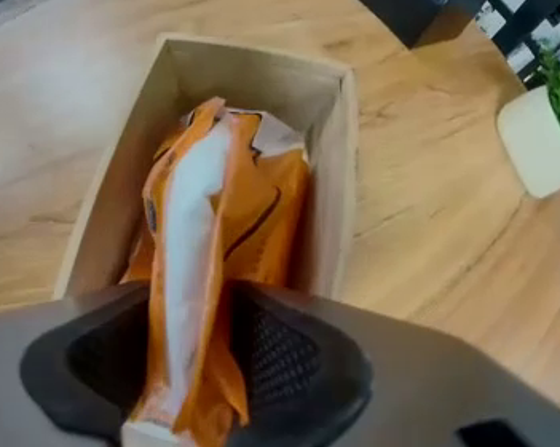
Which one's nearer, the surface at <230, 5> or the surface at <126, 67>? surface at <126, 67>
How long would a straight line from the surface at <32, 261> to the surface at <230, 5> be? Use m. Roughly is fine. Leave out the unit. 0.35
Tell me the distance from the camera to the surface at <32, 261>. Use m. Roughly is fine. Leave out the unit. 0.14
How far is the surface at <0, 201> located from the surface at <367, 221>? Use m. Roughly is fine. Leave out the unit. 0.34
For this image, determine the depth of the surface at <418, 83>. Use m. Roughly is fine. Leave out the unit. 0.25
Does the surface at <0, 201> or the surface at <278, 8> sit farther from the camera? surface at <278, 8>
